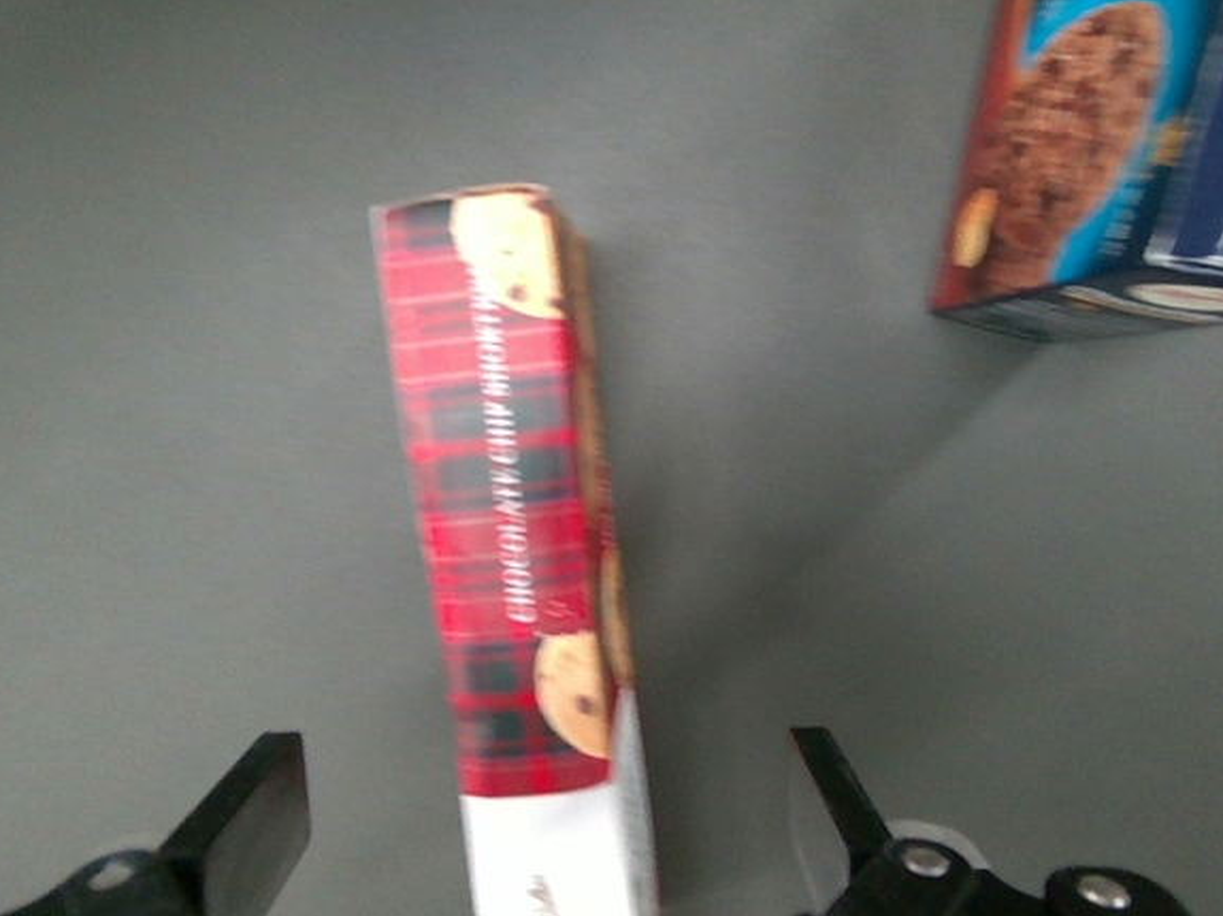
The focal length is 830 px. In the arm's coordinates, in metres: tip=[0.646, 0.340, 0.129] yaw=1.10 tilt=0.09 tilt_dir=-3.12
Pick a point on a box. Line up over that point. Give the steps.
Box: at (482, 265)
Going straight down, the gripper lands at: (555, 673)
Gap right in the picture: about -0.014 m
Gap up in the picture: about 0.096 m
Picture right, in the arm's axes = (cos(yaw), sin(yaw)) = (cos(1.10), sin(1.10)) = (0.454, 0.891)
Picture up, in the arm's axes = (-sin(yaw), cos(yaw)) = (-0.891, 0.454)
Move = gap right * picture right + gap up * picture up = -0.014 * (0.454, 0.891) + 0.096 * (-0.891, 0.454) = (-0.092, 0.031) m
Target = tip + move = (0.646, 0.340) + (-0.092, 0.031) = (0.554, 0.371) m
Length of the move = sqrt((-0.092)^2 + 0.031^2) = 0.097 m
Lined up before the move (within 0.02 m)? 0.097 >= 0.02, so no
